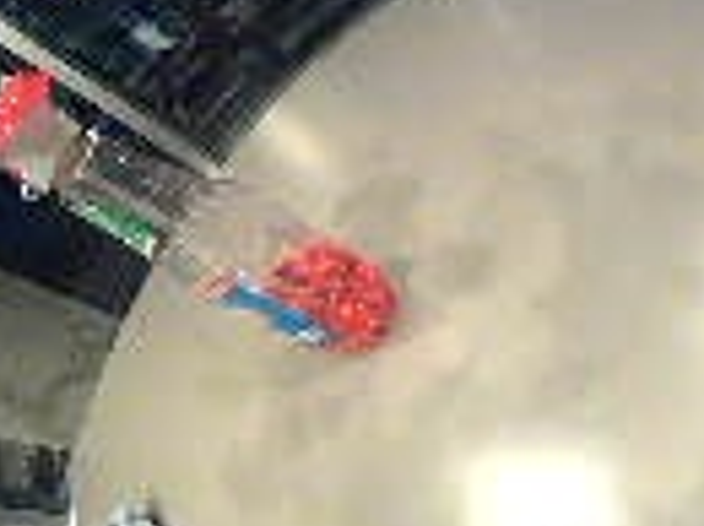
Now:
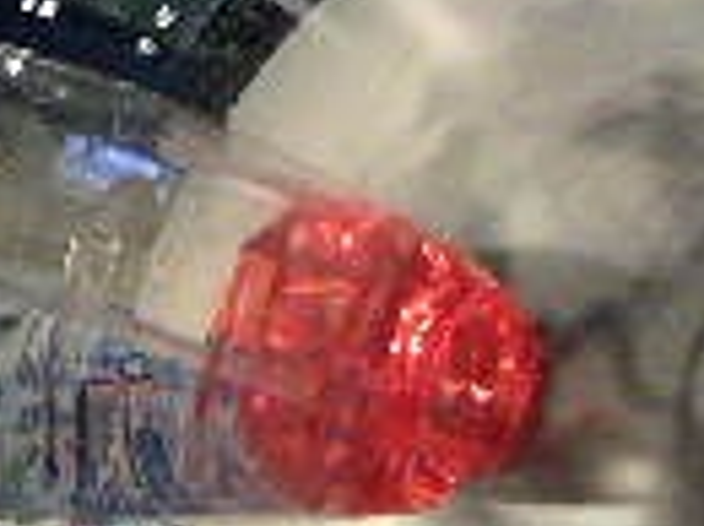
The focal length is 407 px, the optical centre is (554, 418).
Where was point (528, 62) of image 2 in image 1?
[344, 205]
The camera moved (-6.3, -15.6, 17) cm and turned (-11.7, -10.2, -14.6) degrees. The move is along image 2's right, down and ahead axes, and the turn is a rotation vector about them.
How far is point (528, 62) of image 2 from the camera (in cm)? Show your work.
Same point in image 1: (344, 205)
Lens distortion: too large to triangulate
Depth by eye ~ 12.3 cm
